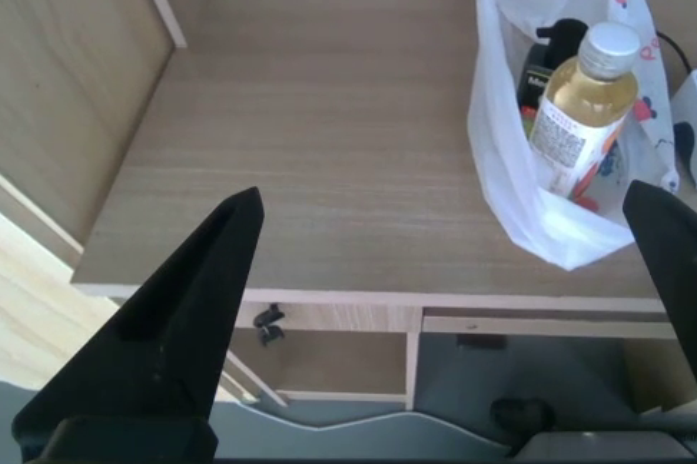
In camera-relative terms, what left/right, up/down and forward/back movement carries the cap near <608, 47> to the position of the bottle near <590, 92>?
0.3 cm to the left, 2.4 cm down, 2.3 cm forward
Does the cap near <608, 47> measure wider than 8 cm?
nope
